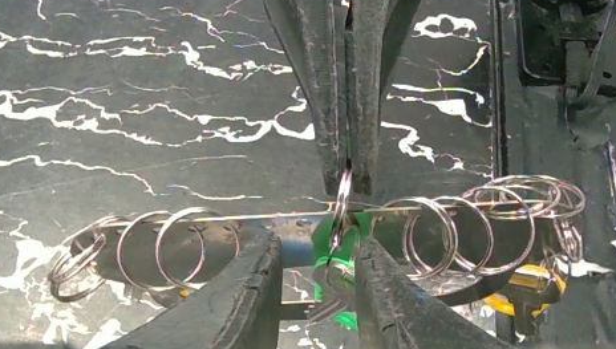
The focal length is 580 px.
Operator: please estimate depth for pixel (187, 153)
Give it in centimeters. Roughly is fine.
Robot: That's 34 centimeters.
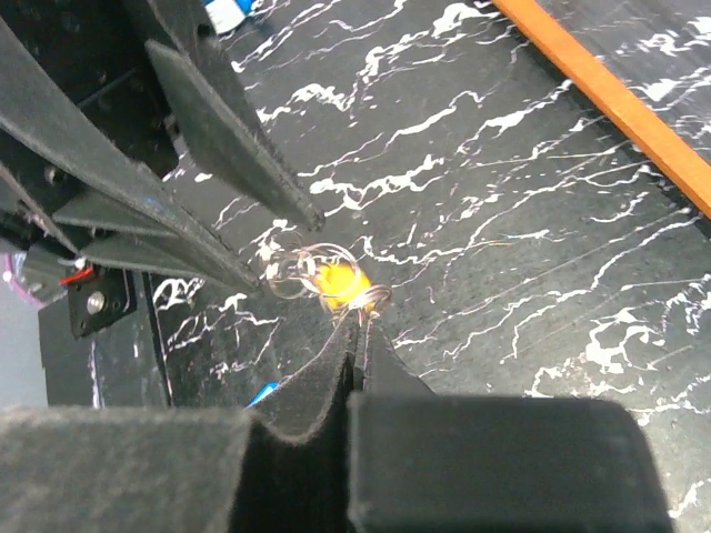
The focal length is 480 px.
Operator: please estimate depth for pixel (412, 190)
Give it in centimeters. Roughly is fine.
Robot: That's 39 centimeters.
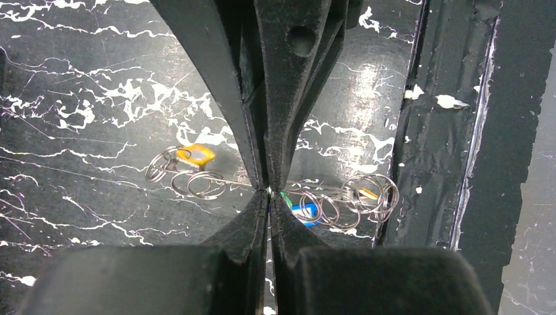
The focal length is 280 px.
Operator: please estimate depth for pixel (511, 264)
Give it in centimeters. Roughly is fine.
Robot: That's 27 centimeters.
